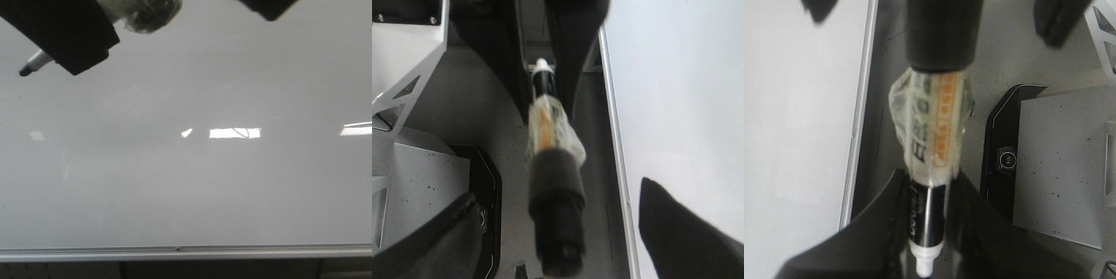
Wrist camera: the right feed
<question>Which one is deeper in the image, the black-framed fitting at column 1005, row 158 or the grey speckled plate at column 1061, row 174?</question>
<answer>The black-framed fitting.</answer>
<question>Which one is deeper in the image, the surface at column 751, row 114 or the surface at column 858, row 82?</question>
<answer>The surface at column 858, row 82.</answer>
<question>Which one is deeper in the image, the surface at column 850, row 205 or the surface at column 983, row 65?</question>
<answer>The surface at column 983, row 65.</answer>
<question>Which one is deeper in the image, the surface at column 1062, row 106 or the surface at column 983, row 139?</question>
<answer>The surface at column 983, row 139.</answer>
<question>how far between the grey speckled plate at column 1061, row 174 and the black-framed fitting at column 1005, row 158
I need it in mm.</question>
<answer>About 258 millimeters.</answer>
